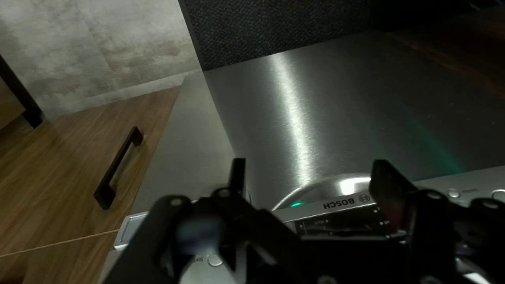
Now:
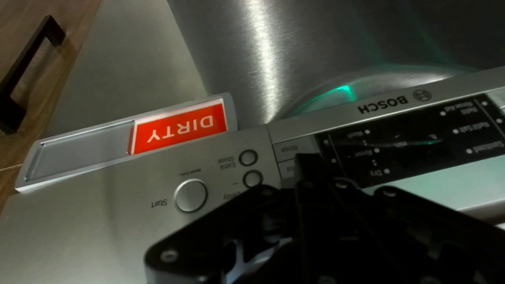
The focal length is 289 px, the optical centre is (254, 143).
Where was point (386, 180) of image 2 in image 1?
hidden
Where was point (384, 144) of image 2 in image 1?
[336, 230]
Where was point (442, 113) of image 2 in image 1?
[375, 211]
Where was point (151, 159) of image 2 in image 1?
hidden
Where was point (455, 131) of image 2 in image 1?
[381, 223]
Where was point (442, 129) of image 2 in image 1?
[372, 222]
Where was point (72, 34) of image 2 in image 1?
[147, 137]
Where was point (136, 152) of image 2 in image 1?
hidden
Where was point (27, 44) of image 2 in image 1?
[121, 148]
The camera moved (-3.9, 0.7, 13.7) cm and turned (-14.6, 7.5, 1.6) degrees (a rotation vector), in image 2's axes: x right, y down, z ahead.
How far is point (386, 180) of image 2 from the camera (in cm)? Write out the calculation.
Same point in image 1: hidden, so can't triangulate
Depth by eye ≈ 17.5 cm
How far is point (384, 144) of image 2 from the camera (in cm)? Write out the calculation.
Same point in image 1: (336, 230)
Lens distortion: small
Corrected for the turn = (336, 230) rotated by (14.6, -7.5, -1.6) degrees = (295, 151)
Disparity in x = 295 - 384 = -89 px
Pixels from centre = 295 - 254 = 41 px
Depth = (focal length * move right - pixels from centre * move ahead) / disparity = (289 * (-3.9) - 41 * 13.7) / (-89) = (-1127.1 - 561.7) / (-89) = -1688.8 / (-89) = 19.0 cm
